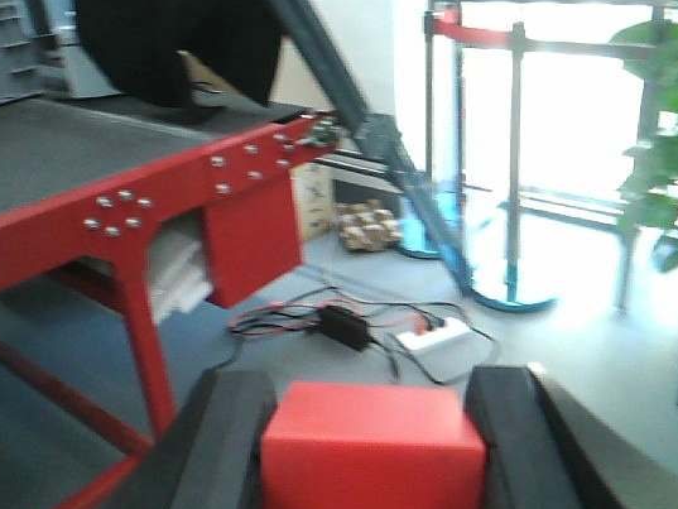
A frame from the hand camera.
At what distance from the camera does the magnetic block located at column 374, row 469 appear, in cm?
9.0 centimeters.
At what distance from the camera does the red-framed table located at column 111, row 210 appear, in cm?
103.9 centimeters.
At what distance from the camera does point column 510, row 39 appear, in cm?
179.8 centimeters.
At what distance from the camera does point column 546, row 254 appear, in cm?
223.1 centimeters.
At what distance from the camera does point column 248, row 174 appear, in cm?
125.7 centimeters.
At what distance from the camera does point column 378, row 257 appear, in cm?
230.5 centimeters.
